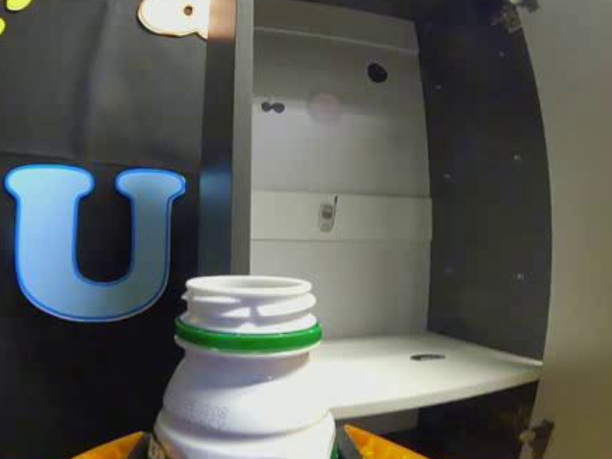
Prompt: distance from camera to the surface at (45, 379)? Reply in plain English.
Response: Depth: 658 mm.

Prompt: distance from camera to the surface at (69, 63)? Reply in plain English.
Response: Depth: 700 mm.

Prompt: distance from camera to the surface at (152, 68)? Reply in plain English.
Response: Depth: 774 mm.

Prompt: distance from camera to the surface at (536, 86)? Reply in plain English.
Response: Depth: 475 mm.

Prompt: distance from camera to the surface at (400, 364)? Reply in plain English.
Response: Depth: 513 mm.

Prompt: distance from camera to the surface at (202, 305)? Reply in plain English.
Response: Depth: 106 mm.

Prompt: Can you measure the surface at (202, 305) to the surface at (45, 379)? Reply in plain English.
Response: I get 754 mm.

